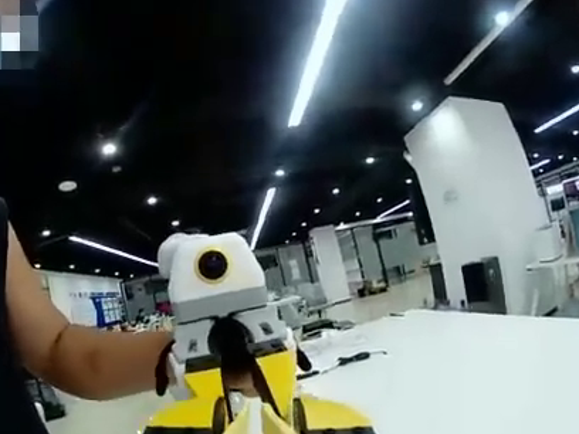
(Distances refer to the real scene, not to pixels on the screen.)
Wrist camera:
The direct distance between the spot at pixel x=304, y=247 and the spot at pixel x=325, y=77 works out to 3.61 m.
Between the spot at pixel x=304, y=247 and the spot at pixel x=461, y=302, the more distant from the lens is the spot at pixel x=304, y=247.
Between the spot at pixel x=393, y=143 and the spot at pixel x=459, y=324, the one closer to the camera is the spot at pixel x=459, y=324.
The estimated depth of the spot at pixel x=383, y=107 from the camera is 3.11 m.
The direct distance between the spot at pixel x=393, y=143 and the spot at pixel x=461, y=302 works out to 2.26 m.
The depth at the spot at pixel x=325, y=77 is 2.53 m.
Along the camera's viewing axis, the spot at pixel x=471, y=158 is 2.60 m out.
